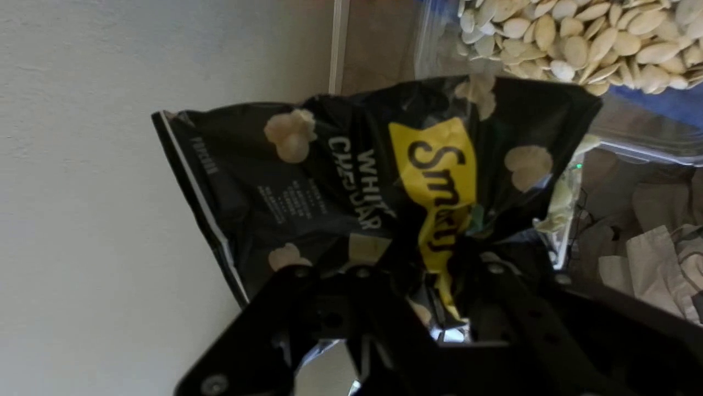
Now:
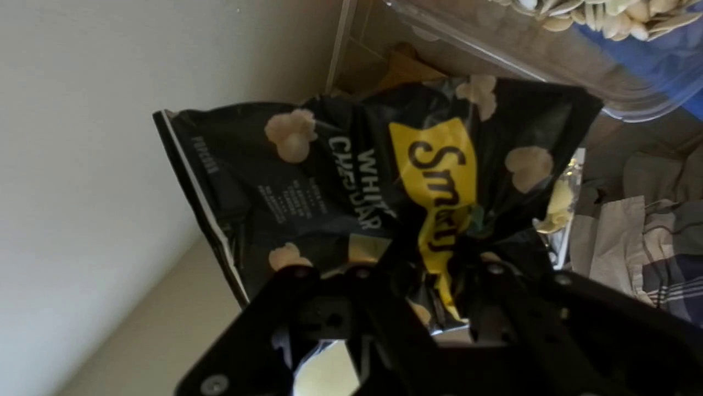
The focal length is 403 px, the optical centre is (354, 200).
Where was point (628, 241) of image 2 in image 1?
[666, 274]
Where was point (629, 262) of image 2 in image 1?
[675, 295]
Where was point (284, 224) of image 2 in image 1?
moved
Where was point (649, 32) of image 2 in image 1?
[688, 81]
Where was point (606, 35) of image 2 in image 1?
[646, 91]
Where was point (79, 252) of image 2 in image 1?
out of view
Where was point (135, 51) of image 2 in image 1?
[151, 179]
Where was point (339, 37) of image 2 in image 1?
hidden
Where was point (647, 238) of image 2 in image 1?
[685, 268]
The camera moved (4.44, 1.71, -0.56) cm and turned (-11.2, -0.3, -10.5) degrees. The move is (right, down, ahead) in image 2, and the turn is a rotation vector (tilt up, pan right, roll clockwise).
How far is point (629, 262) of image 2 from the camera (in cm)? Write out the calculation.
In image 1: (675, 295)
Lens distortion: small
Without the rotation = (675, 295) rotated by (11.2, 0.3, 10.5) degrees = (651, 270)
Parallax in x = 651 - 629 = 22 px
Pixels from centre = 651 - 354 = 297 px
Depth = (focal length × move right - pixels from centre × move ahead) / parallax = (403 × 4.44 - 297 × (-0.56)) / 22 = (1789.32 - (-166.32)) / 22 = 1955.64 / 22 = 88.9 cm
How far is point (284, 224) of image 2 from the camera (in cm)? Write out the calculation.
In image 1: it moved, so can't triangulate
Depth ≈ 13.6 cm
